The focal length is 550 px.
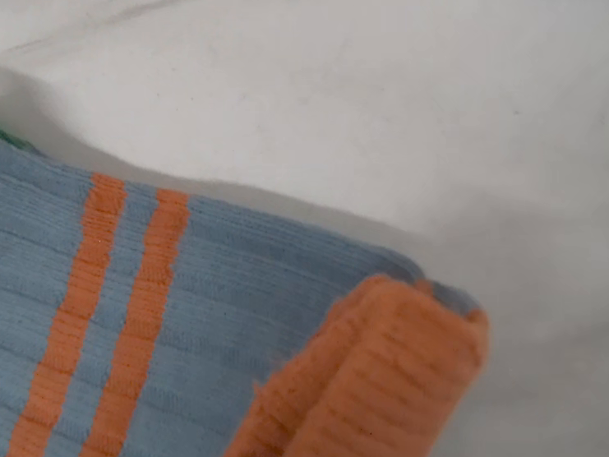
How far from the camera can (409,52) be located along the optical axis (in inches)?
5.76

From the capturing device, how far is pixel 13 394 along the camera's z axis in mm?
134

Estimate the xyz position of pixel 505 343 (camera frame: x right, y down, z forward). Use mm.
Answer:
(45, 25, 140)

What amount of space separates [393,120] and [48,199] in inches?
3.53

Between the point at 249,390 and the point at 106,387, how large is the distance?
37 mm

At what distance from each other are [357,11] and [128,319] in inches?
3.71

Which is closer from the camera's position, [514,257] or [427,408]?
[427,408]

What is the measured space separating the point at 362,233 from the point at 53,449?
0.094 meters

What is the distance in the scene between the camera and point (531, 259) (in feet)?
0.464

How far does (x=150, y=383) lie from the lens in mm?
133

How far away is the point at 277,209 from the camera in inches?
5.64

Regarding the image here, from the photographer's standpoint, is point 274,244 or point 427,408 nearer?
point 427,408

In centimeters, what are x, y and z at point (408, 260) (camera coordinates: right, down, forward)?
(2.3, 0.7, 13.6)

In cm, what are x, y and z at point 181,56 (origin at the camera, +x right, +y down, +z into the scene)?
(-3.4, -4.4, 14.7)

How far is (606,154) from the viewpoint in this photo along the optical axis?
5.65 inches

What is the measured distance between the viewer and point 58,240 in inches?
5.30

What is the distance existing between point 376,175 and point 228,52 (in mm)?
50

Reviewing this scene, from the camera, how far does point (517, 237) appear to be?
5.59 inches

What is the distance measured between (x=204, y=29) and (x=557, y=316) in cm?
11.0

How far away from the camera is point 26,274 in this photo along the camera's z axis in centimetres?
13.4
